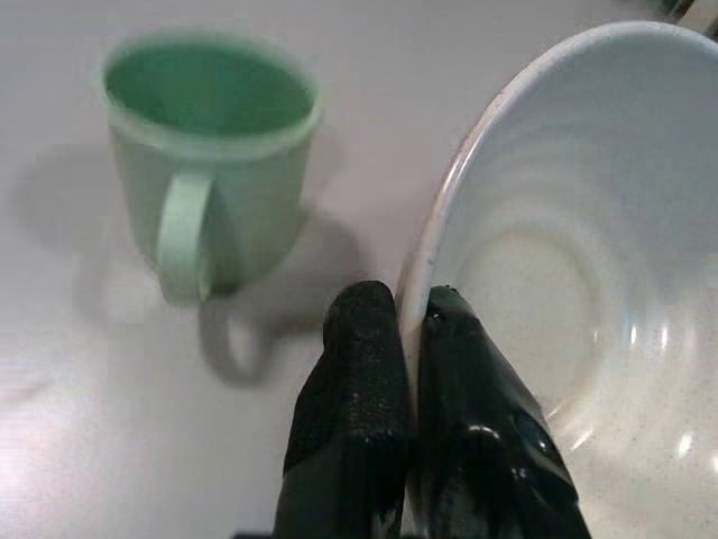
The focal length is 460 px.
At which pixel can you see the green mug, and how far away, in mm? -> 208,156, 169 millimeters
Guess how far point 12,344 is from the lens. Report lengths in mm. -> It's about 185 millimeters away.
